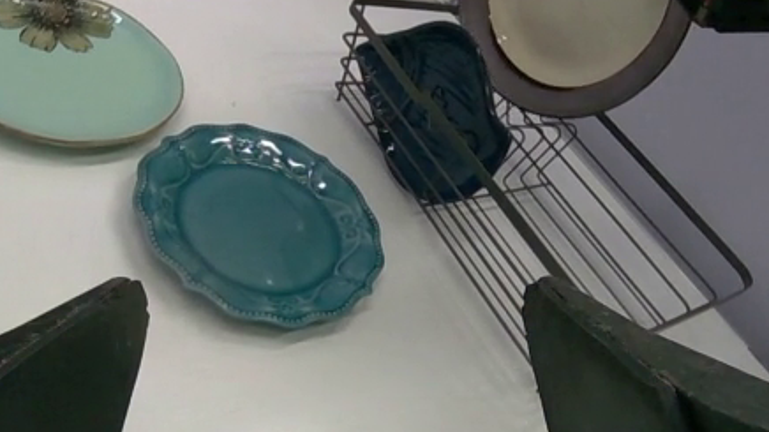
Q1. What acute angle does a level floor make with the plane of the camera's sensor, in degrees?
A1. roughly 52 deg

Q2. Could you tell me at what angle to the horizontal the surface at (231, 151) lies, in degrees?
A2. roughly 26 deg

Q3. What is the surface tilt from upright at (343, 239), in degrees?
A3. roughly 66 deg

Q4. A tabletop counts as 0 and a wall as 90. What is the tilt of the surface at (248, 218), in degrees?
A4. roughly 1 deg

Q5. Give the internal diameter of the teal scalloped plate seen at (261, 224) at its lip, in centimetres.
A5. roughly 18 cm

